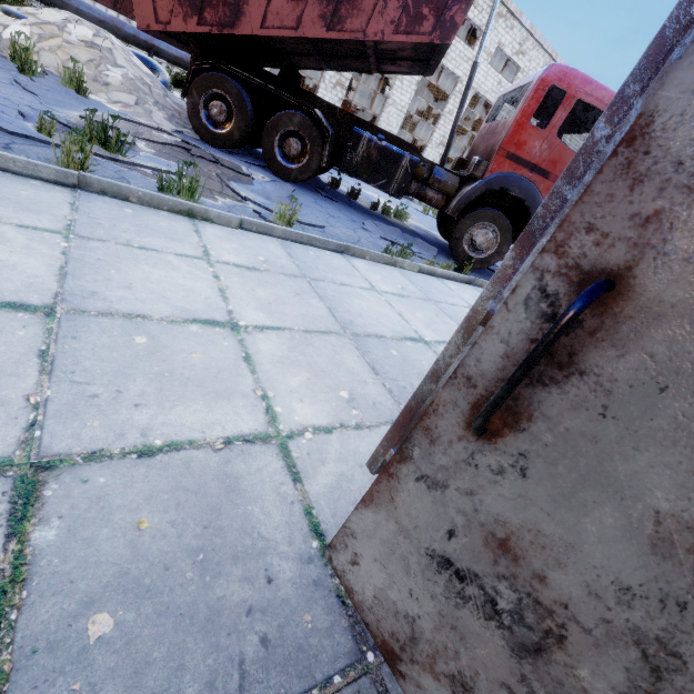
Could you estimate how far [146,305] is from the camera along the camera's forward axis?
2.30 metres

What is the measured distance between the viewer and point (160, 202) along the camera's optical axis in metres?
3.61

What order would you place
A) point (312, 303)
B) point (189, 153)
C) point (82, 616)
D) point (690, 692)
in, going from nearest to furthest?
point (690, 692) < point (82, 616) < point (312, 303) < point (189, 153)

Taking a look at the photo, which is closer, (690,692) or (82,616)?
(690,692)

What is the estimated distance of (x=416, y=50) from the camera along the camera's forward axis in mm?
6635

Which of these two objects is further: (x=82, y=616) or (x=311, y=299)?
(x=311, y=299)

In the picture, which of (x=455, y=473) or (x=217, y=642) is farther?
(x=217, y=642)

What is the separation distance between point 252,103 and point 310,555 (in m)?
8.21

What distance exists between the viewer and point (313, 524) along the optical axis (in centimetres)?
156

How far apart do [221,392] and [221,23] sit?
7.35 metres

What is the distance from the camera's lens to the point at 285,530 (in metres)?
1.49

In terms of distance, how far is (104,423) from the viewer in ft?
5.05

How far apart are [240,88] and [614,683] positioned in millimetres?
8577

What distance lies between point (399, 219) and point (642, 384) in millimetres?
9738

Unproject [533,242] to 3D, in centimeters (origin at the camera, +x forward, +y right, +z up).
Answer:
(128, 67, 38)

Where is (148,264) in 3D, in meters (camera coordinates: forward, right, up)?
(2.71, -1.53, 0.63)

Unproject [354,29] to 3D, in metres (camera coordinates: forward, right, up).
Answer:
(5.98, 0.13, 5.38)

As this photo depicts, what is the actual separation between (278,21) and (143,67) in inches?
161

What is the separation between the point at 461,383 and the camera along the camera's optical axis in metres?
0.92

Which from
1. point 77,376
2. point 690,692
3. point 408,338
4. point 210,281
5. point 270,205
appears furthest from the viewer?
point 270,205

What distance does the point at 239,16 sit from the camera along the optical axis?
19.7 feet

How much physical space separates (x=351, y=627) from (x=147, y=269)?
2.59 m

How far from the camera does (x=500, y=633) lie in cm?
88
